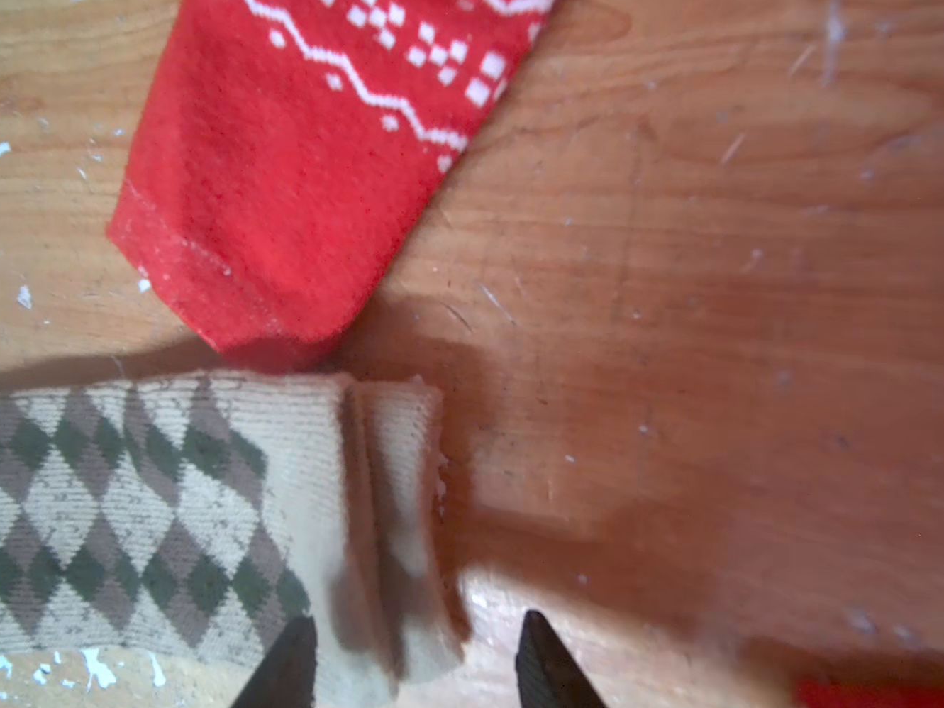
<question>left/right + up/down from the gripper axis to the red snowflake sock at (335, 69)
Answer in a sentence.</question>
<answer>Aligning the claw with the red snowflake sock at (335, 69) in the end effector's frame takes 1.9 centimeters left and 9.6 centimeters up.</answer>
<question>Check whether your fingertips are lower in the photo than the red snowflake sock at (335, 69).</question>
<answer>Yes.</answer>
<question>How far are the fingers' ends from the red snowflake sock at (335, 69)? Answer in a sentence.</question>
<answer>The straight-line distance between the gripper tips and the red snowflake sock at (335, 69) is 11.4 centimeters.</answer>
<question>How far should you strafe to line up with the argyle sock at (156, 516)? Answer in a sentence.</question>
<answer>The side-to-side move that centers the gripper on the argyle sock at (156, 516) is 7.7 centimeters left.</answer>
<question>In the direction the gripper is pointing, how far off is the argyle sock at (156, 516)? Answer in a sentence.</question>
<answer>Ignoring sideways offset, the argyle sock at (156, 516) is ahead of the fingertips along the tool axis by 4.2 centimeters.</answer>
